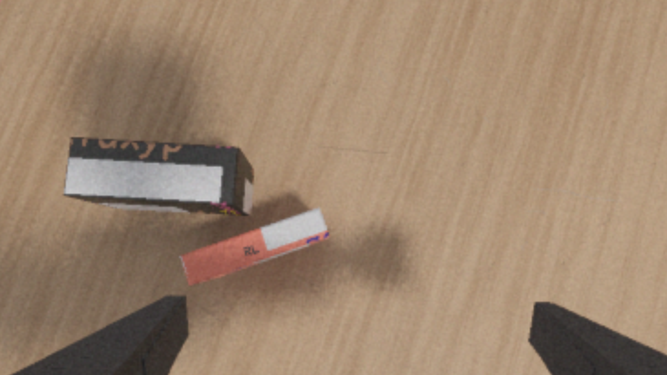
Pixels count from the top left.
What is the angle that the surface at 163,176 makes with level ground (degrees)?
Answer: 0°
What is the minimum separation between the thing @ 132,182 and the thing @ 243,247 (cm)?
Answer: 1 centimeter
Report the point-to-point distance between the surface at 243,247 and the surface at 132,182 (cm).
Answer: 5 centimeters
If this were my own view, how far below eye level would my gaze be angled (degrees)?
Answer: 81°
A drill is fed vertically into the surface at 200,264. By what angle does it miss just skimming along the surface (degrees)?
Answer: 90°
